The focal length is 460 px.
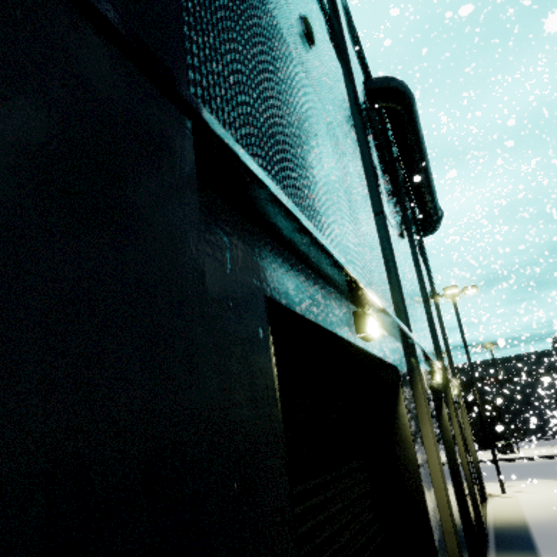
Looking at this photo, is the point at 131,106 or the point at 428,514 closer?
the point at 131,106

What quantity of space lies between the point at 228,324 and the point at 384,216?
7.28m

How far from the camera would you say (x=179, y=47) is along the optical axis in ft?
6.69

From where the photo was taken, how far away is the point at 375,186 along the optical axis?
364 inches

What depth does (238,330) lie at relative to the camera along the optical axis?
7.72ft

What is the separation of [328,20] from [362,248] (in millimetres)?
6554

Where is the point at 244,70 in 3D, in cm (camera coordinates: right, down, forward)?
(-28, -159, 360)

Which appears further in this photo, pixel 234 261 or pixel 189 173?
pixel 234 261

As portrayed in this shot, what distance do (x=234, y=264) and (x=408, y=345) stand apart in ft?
20.9

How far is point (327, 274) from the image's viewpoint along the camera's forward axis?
4.09 meters

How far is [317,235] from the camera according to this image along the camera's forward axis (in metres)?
3.33

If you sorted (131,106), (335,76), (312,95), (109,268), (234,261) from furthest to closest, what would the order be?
(335,76), (312,95), (234,261), (131,106), (109,268)

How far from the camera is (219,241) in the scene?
7.93 ft

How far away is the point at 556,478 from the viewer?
26.8 m

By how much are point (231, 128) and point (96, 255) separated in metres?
2.05

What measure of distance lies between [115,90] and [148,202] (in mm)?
373

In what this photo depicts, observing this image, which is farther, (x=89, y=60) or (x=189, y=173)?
(x=189, y=173)

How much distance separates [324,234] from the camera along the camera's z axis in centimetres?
477

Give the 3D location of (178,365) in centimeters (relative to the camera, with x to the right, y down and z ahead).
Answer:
(-32, 28, 140)

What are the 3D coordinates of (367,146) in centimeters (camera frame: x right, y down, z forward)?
(172, -262, 956)

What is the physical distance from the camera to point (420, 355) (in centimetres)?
862

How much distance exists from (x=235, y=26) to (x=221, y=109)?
118 cm

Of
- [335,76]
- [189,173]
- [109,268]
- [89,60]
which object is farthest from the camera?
[335,76]
